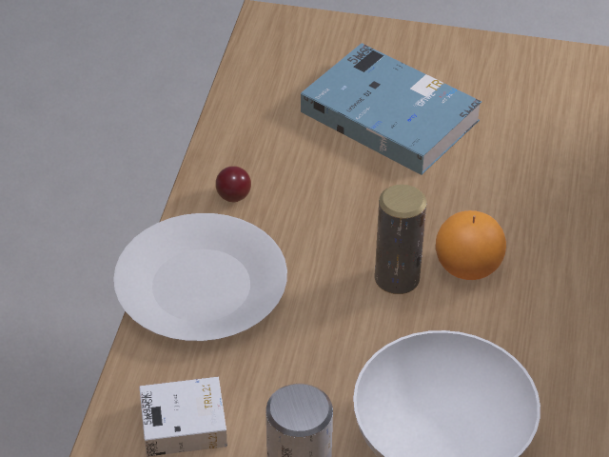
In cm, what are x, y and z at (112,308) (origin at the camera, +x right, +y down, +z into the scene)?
(-32.6, 13.7, 251.0)

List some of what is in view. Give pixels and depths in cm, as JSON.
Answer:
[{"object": "can", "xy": [400, 238], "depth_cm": 164.8}, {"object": "box", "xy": [183, 416], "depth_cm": 155.7}]

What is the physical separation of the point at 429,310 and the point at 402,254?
8.2 cm

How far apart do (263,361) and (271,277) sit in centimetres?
11.5

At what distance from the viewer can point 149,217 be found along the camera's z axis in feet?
8.738

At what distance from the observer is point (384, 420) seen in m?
1.575

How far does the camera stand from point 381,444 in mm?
1547

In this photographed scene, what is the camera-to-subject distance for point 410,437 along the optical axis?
1.571 metres

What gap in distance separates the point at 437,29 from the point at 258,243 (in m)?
0.494

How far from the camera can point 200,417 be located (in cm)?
155.6

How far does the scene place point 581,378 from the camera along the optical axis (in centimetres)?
163.4

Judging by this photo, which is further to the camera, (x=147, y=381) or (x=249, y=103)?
(x=249, y=103)

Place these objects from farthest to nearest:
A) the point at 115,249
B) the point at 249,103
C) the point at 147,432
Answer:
the point at 115,249 > the point at 249,103 > the point at 147,432

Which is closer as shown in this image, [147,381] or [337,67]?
[147,381]

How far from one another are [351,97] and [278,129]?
0.104 meters

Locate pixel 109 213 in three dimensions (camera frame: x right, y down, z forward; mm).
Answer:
(-352, -27, 2670)

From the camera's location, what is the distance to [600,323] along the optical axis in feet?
5.546

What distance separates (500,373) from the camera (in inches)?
62.48
